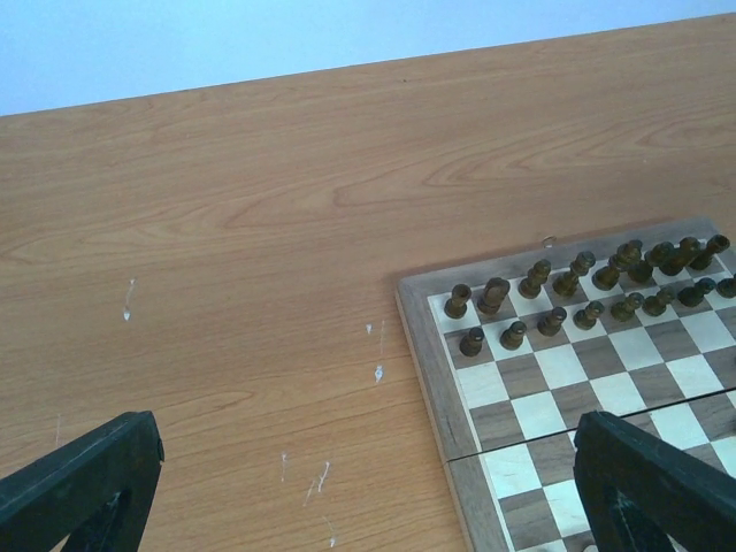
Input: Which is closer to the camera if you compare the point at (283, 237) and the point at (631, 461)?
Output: the point at (631, 461)
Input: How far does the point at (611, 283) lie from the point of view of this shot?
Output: 35.3 centimeters
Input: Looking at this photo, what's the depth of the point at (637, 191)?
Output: 44.3 centimeters
